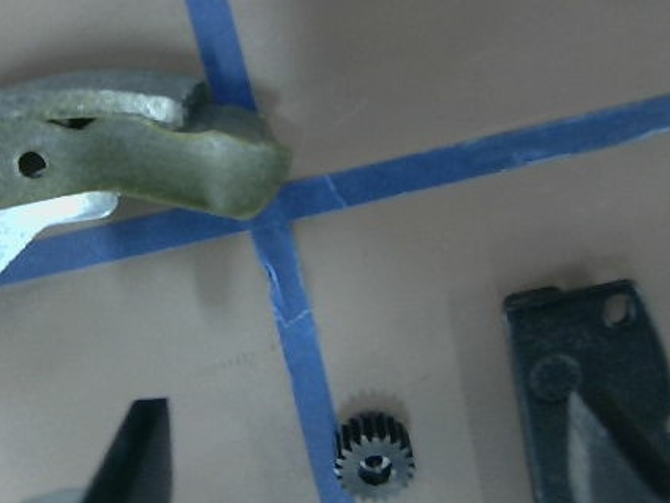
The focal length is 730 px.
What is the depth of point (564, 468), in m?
0.196
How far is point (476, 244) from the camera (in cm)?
19.2
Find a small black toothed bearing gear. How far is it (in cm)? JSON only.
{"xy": [373, 468], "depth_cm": 20.0}
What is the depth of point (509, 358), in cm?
19.9
